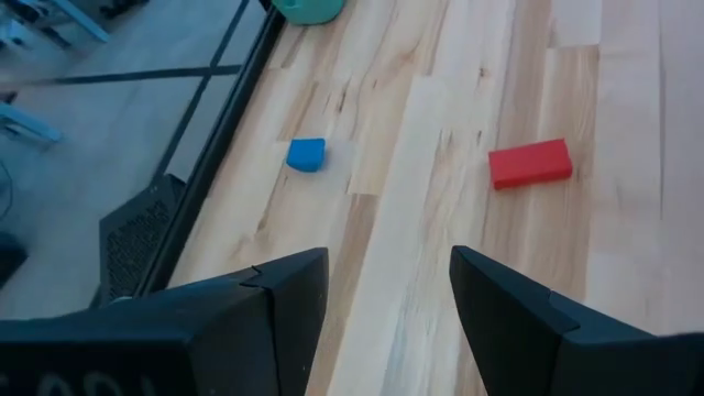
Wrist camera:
Measuring the small blue cube seen at (x=306, y=150)'s sideways offset from the gripper along the camera's right-to-left axis, is it negative or positive?
Positive
If the arm on the image's right takes whichever of the two is further right, which does it take, the small blue cube seen at (x=306, y=150) or the red block seen at (x=536, y=163)?
The red block
Is the red block seen at (x=536, y=163)'s pixel x-coordinate less than half the image width?
No
